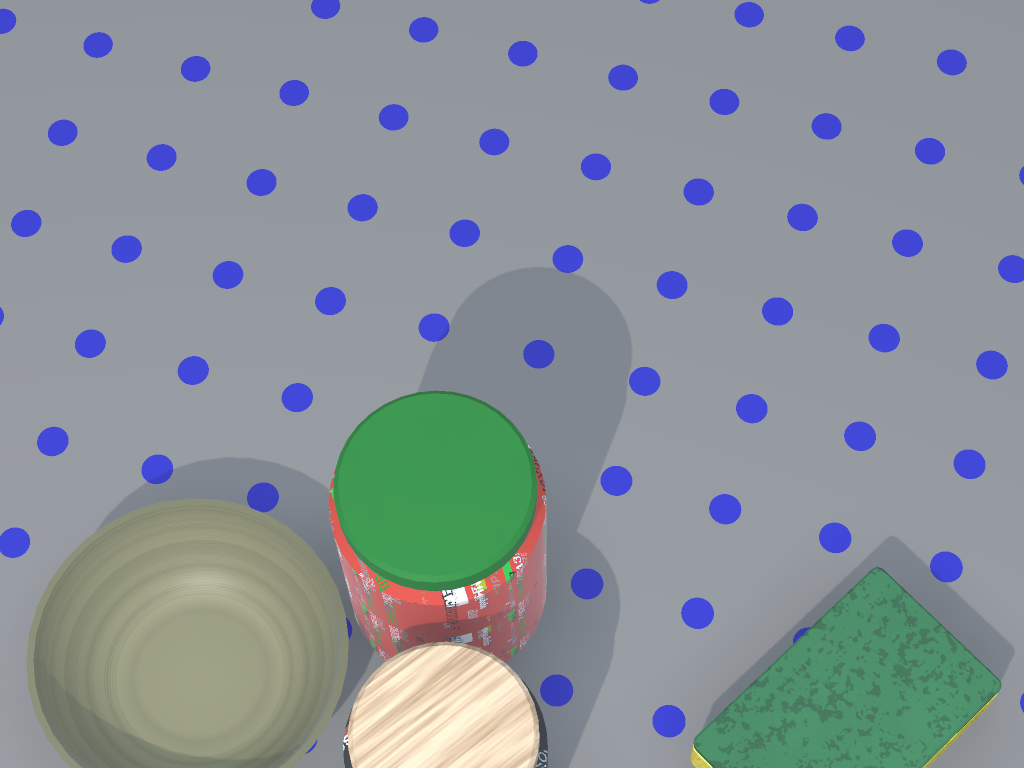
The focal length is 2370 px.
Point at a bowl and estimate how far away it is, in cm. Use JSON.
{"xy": [188, 642], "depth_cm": 102.1}
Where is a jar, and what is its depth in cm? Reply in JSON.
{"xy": [441, 526], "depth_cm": 90.1}
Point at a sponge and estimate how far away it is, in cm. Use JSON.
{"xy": [855, 691], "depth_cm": 98.0}
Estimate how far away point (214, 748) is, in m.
1.00
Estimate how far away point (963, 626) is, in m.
1.02
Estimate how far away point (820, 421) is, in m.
1.06
